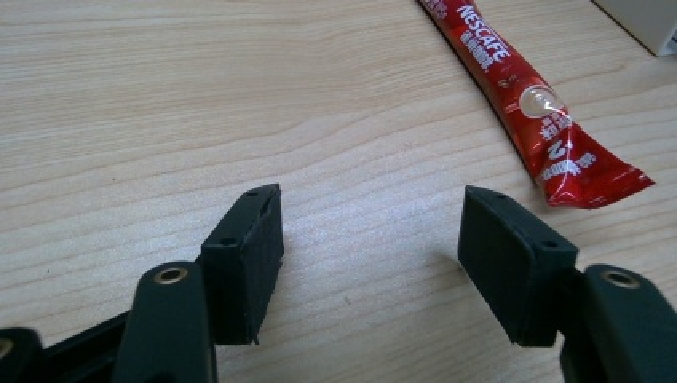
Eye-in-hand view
range to the sachet at (527, 102) (centimeters): 13.2
viewer distance to the spot at pixel (221, 351) (centimeters): 9.6
viewer distance to the spot at pixel (629, 189) (centimeters): 10.3
measured depth of the spot at pixel (361, 323) (centimeters): 10.2
depth at the spot at pixel (130, 173) (centimeters): 12.3
lens-to-spot at pixel (299, 190) distance (centimeters): 12.3
range to the spot at pixel (516, 214) (centimeters): 7.7
dist the sachet at (527, 102) to the spot at pixel (629, 189) (centimeters): 4.6
